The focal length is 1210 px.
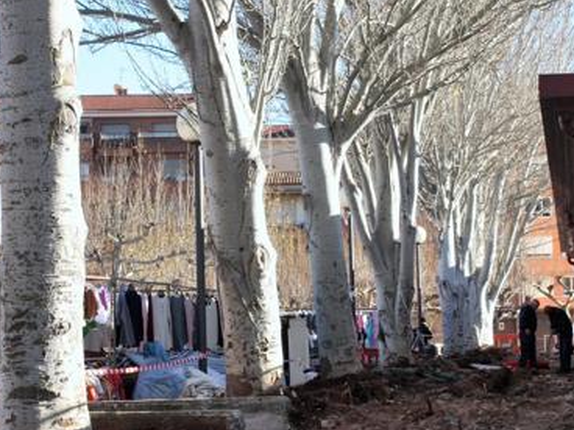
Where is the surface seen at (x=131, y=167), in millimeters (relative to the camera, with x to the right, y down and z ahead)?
(-5773, -1768, 45151)

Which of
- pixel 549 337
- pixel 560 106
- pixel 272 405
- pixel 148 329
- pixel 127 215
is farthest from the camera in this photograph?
pixel 127 215

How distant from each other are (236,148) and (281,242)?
4025 cm

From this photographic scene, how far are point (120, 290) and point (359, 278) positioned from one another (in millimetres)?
38596

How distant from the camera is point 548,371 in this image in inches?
813

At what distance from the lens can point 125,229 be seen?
4019 cm

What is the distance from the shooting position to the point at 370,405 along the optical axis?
1268 cm

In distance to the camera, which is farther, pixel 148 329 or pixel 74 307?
pixel 148 329

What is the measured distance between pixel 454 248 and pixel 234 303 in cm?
2183

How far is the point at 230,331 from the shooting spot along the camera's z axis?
11507mm

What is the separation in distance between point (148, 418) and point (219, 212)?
226 cm

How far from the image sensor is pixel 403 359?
19.8 metres

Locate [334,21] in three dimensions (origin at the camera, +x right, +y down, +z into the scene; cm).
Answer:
(63, -256, 1593)

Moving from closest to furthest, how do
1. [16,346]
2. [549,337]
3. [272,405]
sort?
[16,346], [272,405], [549,337]

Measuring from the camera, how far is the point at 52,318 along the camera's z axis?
812 cm

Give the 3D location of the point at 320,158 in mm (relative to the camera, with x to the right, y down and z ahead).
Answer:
(441, -747, 15852)

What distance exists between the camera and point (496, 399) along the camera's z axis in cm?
1407

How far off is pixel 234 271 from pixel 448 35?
680cm

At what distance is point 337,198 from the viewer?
1593 centimetres

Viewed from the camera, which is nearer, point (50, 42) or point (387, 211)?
point (50, 42)

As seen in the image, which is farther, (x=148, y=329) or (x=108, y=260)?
(x=108, y=260)

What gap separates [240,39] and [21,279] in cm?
920

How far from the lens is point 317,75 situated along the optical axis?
16.0 meters
